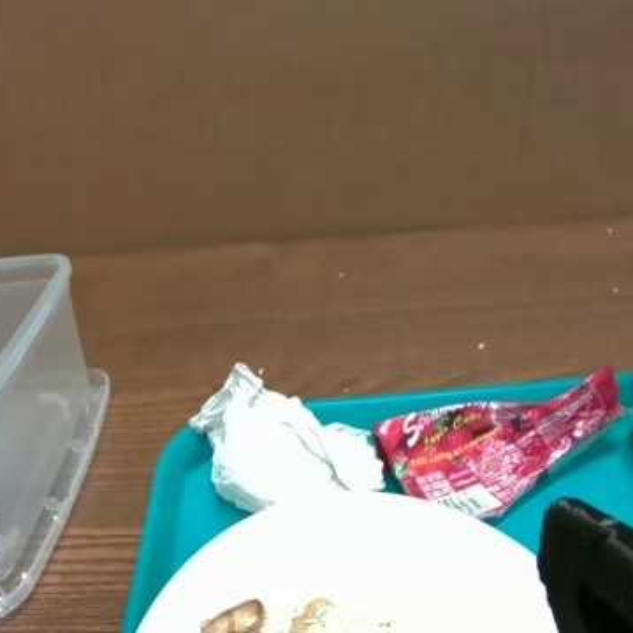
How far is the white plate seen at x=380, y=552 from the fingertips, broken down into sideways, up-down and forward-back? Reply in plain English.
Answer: Move the gripper 5.0 cm to the right, 13.6 cm down and 11.3 cm forward.
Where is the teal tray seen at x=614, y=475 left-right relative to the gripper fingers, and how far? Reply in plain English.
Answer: It comes to 18.2 cm to the right.
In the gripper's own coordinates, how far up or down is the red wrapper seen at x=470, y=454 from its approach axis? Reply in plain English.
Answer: The up/down move of the end effector in its own frame that lines it up with the red wrapper seen at x=470, y=454 is 12.6 cm down.
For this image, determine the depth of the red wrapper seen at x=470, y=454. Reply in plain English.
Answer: Depth: 30.3 cm.
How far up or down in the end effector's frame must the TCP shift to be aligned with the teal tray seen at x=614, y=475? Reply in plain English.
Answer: In the gripper's frame, the vertical correction needed to align with the teal tray seen at x=614, y=475 is 13.4 cm down.
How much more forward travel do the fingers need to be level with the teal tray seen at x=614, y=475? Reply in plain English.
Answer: 16.2 cm ahead.
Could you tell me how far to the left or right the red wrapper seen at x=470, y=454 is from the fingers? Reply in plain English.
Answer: Roughly 10.6 cm to the right for the red wrapper seen at x=470, y=454.
